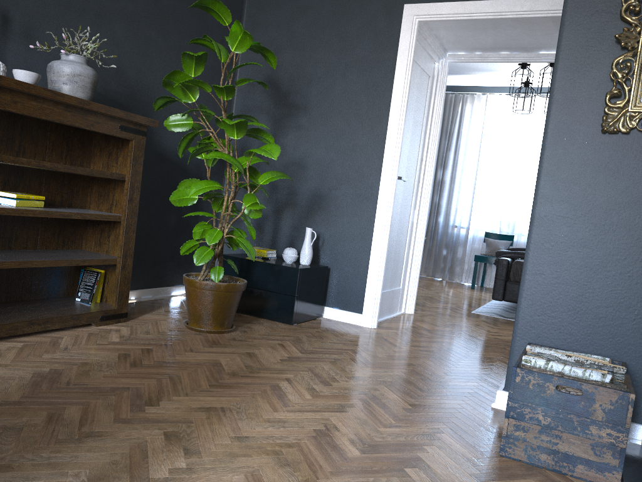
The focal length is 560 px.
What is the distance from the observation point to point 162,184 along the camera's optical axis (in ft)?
12.9

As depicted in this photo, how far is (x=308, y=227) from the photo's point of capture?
4237 mm

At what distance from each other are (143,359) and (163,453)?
38.1 inches

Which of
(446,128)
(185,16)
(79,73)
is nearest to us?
(79,73)

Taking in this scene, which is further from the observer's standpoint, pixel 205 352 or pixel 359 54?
pixel 359 54

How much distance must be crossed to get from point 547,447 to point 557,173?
117cm

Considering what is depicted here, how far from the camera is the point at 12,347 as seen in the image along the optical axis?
98.1 inches

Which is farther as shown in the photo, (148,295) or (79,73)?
(148,295)

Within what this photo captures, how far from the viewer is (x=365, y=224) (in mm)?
4034

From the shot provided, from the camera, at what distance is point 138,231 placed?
12.4ft

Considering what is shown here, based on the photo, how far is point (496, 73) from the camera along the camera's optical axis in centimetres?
777

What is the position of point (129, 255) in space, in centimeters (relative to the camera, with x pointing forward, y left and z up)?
(317, 109, -3)

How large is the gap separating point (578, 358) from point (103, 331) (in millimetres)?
2296

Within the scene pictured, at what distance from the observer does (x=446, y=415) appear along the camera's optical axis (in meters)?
2.33

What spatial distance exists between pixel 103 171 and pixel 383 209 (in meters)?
1.88

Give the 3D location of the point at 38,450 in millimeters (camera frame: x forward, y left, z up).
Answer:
(1588, 807, -572)

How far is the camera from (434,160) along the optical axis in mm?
4764

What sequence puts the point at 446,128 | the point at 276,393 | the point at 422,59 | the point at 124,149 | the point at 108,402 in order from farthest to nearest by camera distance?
the point at 446,128, the point at 422,59, the point at 124,149, the point at 276,393, the point at 108,402

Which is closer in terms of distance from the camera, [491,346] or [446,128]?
[491,346]

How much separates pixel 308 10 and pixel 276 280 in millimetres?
2090

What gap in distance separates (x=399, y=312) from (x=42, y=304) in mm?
2791

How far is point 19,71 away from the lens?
8.22 ft

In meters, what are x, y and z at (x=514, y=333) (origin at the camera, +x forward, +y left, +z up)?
(2.51, -0.87, -0.38)
